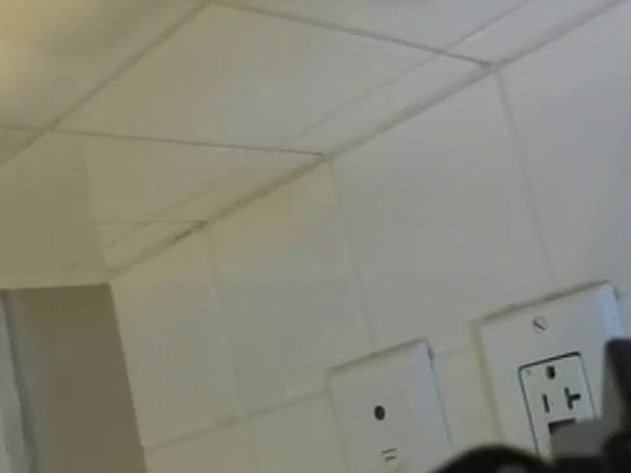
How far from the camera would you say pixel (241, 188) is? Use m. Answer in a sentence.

Pixel (241, 188) lies at roughly 0.525 m from the camera.

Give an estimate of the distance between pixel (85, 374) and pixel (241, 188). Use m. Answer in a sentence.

The vector from pixel (85, 374) to pixel (241, 188) has a length of 0.241 m.

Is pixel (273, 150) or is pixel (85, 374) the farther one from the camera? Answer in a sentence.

Of pixel (273, 150) and pixel (85, 374), the more distant from the viewpoint is pixel (85, 374).

